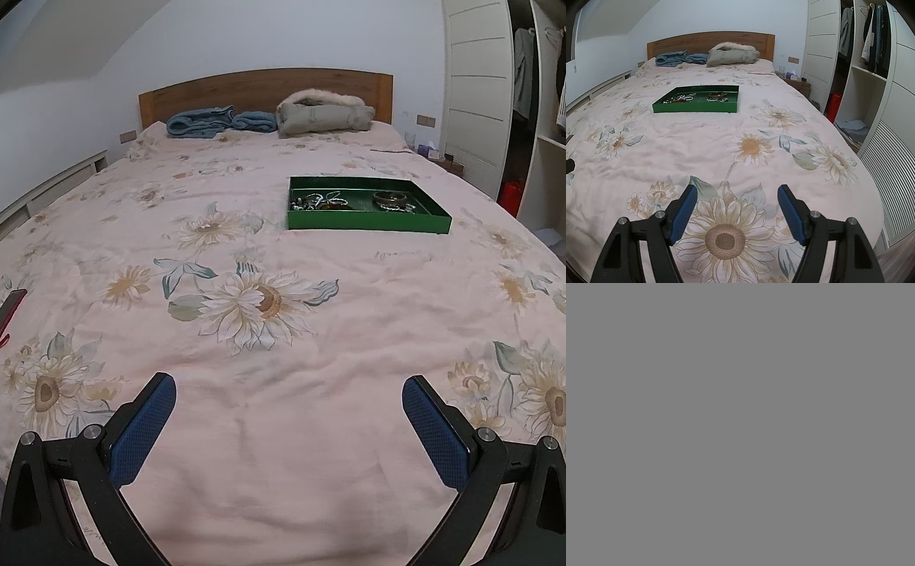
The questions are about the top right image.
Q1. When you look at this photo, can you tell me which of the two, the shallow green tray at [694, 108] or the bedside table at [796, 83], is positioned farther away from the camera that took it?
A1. bedside table

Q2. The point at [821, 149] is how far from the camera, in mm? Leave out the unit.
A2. 289

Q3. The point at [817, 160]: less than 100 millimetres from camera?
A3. Nope

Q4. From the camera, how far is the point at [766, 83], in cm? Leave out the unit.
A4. 80.4

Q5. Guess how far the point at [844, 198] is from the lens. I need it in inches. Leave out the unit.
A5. 7.3

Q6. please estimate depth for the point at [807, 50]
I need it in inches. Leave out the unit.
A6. 58.8

